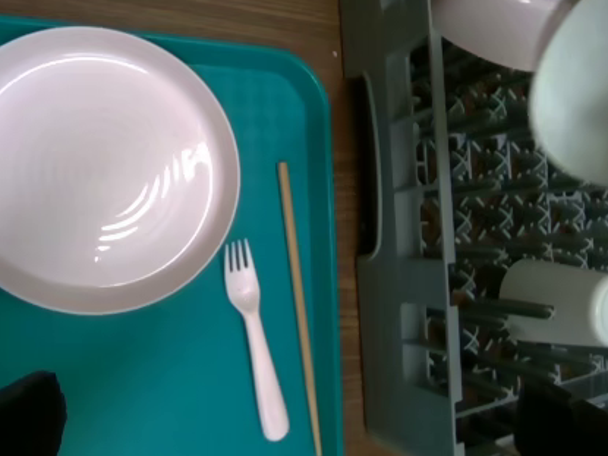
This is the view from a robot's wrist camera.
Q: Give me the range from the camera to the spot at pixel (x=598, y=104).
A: 26.0cm
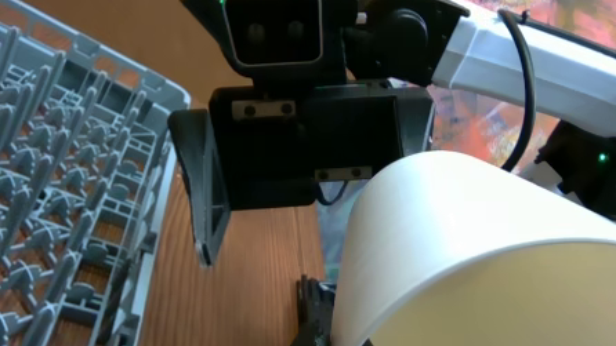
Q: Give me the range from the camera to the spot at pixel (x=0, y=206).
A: 45.0cm
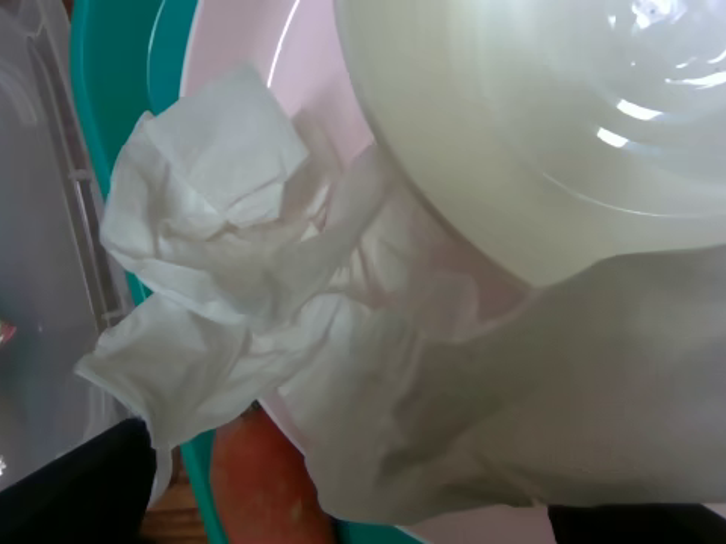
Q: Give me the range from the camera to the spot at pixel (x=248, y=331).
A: 9.3cm
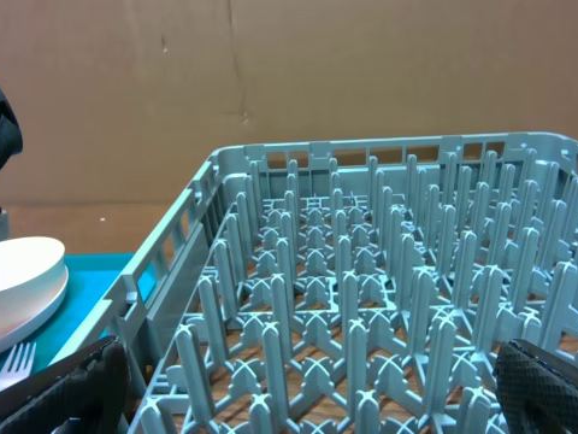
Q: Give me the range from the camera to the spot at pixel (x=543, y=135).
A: 51.5cm
